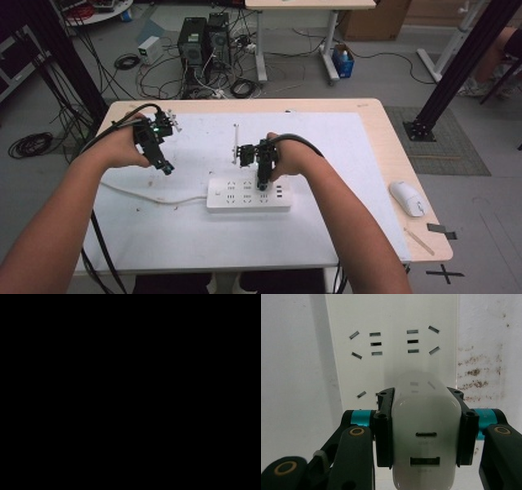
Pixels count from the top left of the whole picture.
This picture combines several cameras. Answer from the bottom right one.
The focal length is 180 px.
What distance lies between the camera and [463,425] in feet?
0.248

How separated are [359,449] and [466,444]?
0.047 metres

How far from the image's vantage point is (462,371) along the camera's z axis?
0.488ft

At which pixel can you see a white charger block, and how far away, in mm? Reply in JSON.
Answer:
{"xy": [425, 433], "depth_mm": 76}

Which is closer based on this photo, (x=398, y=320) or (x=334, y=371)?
(x=398, y=320)

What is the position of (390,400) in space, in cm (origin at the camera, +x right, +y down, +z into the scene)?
(0.0, 0.4, 8.9)

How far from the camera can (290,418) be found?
0.176 metres

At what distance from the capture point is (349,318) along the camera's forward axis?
12.0 centimetres

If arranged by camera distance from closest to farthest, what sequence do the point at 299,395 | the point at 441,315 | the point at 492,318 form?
1. the point at 441,315
2. the point at 492,318
3. the point at 299,395

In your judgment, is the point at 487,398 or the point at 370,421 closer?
the point at 370,421

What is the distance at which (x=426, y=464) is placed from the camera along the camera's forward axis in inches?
3.15

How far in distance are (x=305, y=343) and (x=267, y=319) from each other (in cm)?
3.6

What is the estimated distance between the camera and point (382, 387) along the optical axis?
5.11 inches

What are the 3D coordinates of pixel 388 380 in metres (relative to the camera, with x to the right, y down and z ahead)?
(-0.002, -0.009, 0.128)

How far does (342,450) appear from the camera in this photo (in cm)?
6.1

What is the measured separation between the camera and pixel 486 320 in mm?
137

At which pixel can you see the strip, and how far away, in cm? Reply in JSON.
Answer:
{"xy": [391, 319], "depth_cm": 11.7}

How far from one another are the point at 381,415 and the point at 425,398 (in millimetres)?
21

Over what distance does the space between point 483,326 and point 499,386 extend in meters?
0.053
